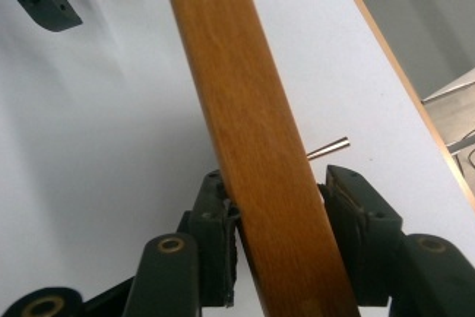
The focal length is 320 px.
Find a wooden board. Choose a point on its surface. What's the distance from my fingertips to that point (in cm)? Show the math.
Where the fingertips would meet: at (278, 193), depth ≈ 11.2 cm
Wooden board: at (307, 298), depth ≈ 7.9 cm
Forward = object depth - fingertip depth = 7.9 - 11.2 = -3.3 cm
Right of the fingertips ≈ 0.5 cm
Down from the fingertips ≈ 2.4 cm
Total distance = √(forward² + right² + down²) = √((-3.3)² + 0.5² + 2.4²) = 4.1 cm
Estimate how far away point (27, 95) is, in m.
0.186
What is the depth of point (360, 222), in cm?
8.0
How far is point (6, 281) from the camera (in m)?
0.153
